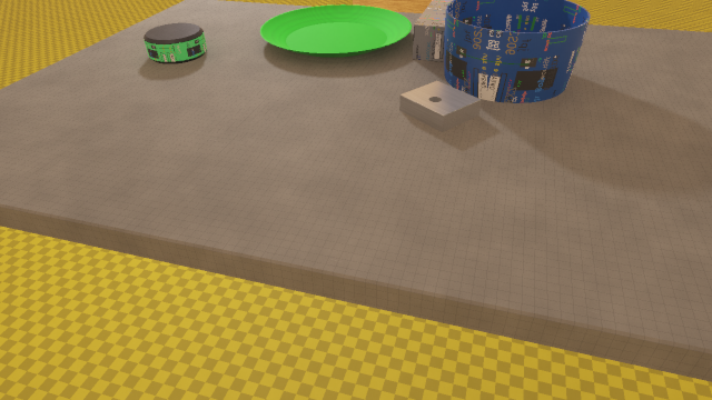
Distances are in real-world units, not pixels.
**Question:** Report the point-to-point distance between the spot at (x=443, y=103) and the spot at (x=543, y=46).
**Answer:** ~12.6 cm

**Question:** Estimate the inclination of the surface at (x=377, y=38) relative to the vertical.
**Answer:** ~90°

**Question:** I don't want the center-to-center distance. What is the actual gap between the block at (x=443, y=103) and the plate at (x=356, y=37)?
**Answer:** ~13.3 cm

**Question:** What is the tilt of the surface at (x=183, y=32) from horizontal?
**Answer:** ~1°

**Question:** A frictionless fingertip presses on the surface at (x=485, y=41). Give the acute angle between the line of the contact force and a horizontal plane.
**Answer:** ~2°

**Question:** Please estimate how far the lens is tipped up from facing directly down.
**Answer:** ~53°

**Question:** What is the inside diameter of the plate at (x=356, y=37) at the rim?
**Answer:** ~23.2 cm

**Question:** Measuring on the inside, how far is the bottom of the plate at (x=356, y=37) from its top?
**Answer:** ~1.9 cm

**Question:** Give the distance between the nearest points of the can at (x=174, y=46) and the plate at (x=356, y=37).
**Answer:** ~8.2 cm

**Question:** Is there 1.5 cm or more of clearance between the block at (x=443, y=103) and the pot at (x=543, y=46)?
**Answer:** Yes

